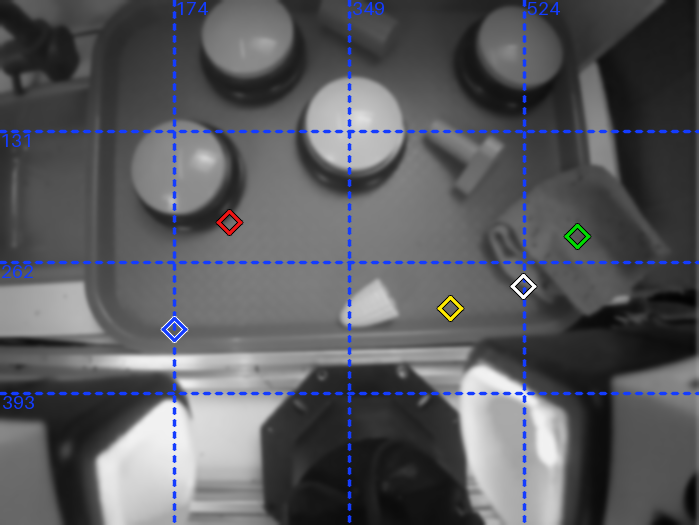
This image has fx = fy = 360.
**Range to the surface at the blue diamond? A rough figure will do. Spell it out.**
Two hundred eighty-seven millimetres.

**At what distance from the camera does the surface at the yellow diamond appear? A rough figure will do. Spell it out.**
Two hundred eighty-nine millimetres.

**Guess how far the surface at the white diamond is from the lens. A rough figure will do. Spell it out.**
Two hundred eighty-two millimetres.

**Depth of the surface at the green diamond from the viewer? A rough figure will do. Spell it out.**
Two hundred sixty-two millimetres.

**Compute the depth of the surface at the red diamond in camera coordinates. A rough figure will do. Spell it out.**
Two hundred ninety-four millimetres.

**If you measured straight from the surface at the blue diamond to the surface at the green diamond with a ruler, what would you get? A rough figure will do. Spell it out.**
Three hundred twenty-one millimetres.

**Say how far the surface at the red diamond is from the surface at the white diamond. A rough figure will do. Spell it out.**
Two hundred forty-two millimetres.

